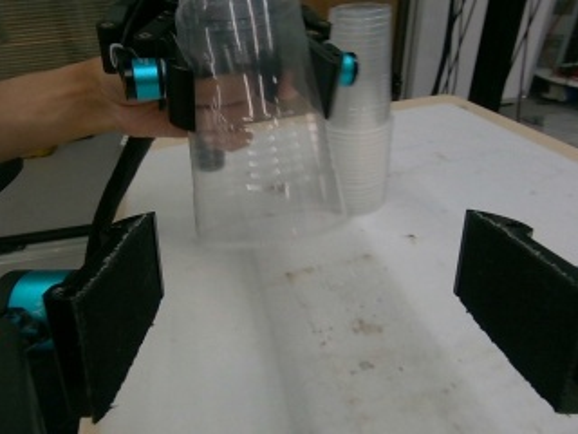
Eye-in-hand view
From the viewpoint of this photo, the cup located at <264, 127> is 12.9 cm away.
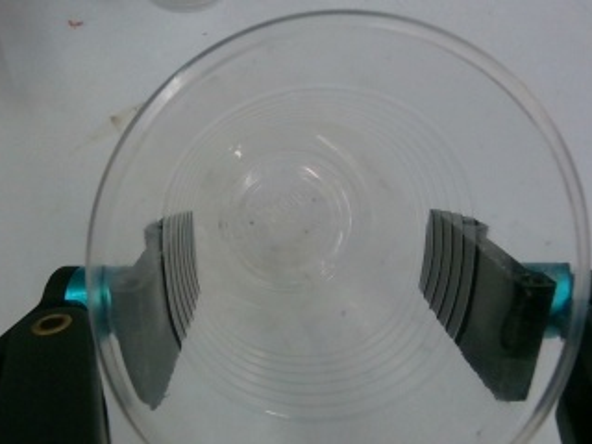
From the viewpoint of this photo, the spot at pixel <581, 115> is 26.9 cm away.
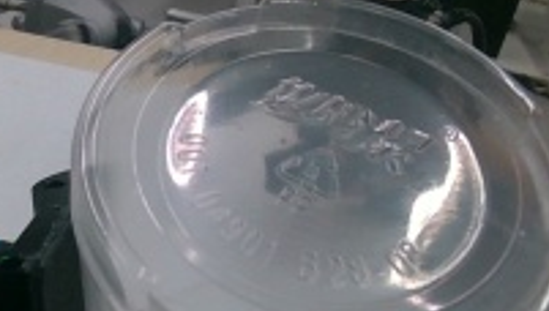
From the viewpoint of this photo, the spot at pixel <39, 246> is 7.5 cm away.
